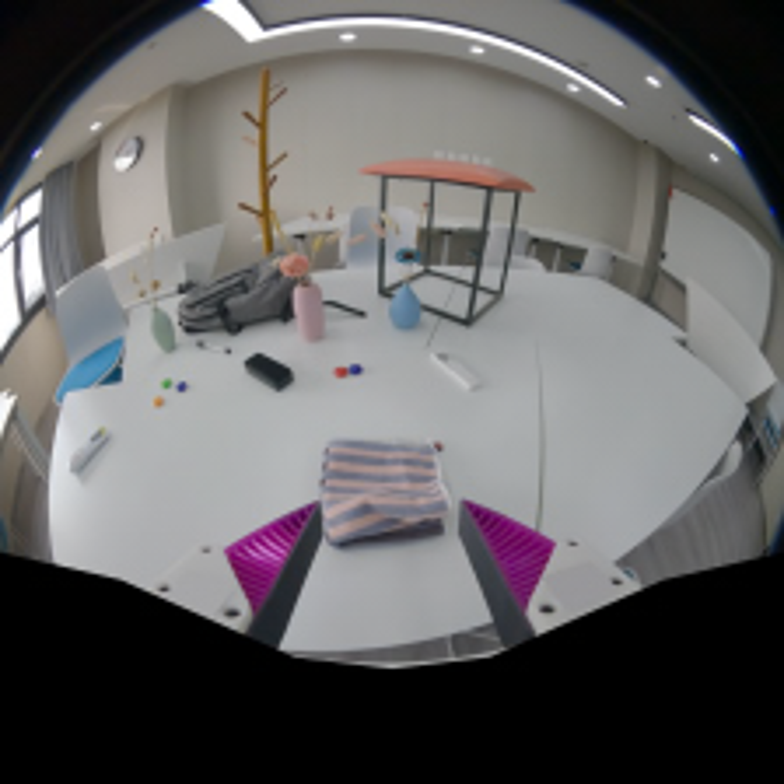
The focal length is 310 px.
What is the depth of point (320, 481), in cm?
46.4
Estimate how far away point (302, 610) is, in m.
0.31
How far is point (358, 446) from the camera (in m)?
0.51
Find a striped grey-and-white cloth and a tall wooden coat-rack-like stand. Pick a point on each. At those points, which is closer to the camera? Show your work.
Striped grey-and-white cloth: at (369, 498), depth ≈ 39.6 cm
Tall wooden coat-rack-like stand: at (264, 215), depth ≈ 112.2 cm
Compare the depths: 39.6 < 112.2
Closer to the camera: striped grey-and-white cloth
